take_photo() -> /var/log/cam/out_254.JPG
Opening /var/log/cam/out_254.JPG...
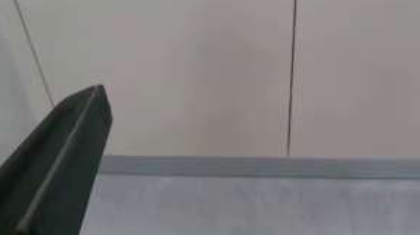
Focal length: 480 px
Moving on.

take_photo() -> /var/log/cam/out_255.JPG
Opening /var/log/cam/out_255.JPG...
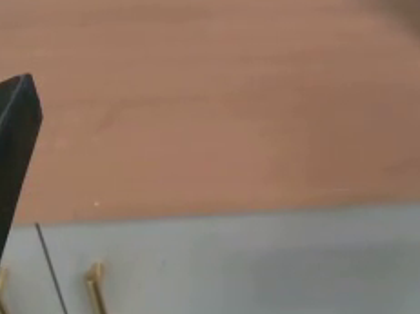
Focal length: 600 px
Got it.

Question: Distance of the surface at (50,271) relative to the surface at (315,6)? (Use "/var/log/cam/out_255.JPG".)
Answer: About 14.8 inches

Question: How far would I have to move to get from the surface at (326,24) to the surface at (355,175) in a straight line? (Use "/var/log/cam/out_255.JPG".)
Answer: About 8.3 inches

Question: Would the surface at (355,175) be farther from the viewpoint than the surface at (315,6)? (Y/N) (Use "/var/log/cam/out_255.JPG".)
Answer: N

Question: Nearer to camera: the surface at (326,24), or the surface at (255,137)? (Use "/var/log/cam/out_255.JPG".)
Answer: The surface at (255,137)

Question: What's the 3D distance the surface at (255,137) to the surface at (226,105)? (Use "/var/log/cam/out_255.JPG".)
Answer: About 1.7 inches

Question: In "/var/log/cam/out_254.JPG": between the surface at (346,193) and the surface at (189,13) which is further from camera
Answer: The surface at (346,193)

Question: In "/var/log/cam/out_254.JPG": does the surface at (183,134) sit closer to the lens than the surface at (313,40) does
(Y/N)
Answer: N

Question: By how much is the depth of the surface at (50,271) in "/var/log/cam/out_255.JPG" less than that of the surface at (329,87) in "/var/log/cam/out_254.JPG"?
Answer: 12.2 inches

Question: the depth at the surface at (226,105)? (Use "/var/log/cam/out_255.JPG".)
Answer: About 19.7 inches

